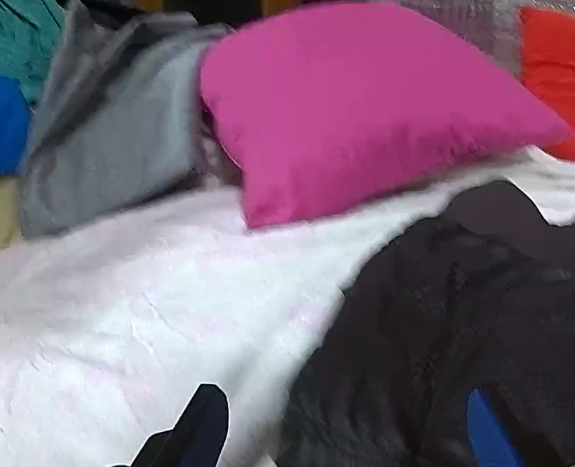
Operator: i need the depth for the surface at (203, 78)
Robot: 52.9 cm
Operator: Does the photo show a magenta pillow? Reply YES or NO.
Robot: YES
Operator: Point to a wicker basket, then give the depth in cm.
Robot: Wicker basket not visible
